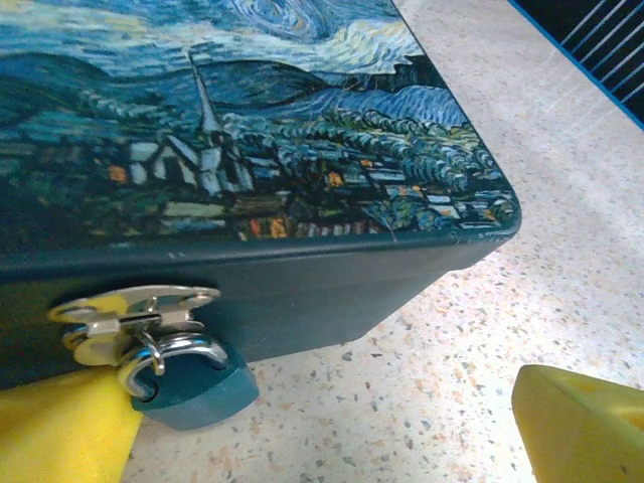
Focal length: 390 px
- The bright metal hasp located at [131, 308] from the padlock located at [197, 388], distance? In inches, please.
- 1.3 inches
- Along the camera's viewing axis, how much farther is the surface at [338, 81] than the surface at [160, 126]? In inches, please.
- 1.0 inches
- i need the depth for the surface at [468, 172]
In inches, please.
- 3.5 inches
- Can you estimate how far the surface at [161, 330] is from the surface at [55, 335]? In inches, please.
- 0.7 inches
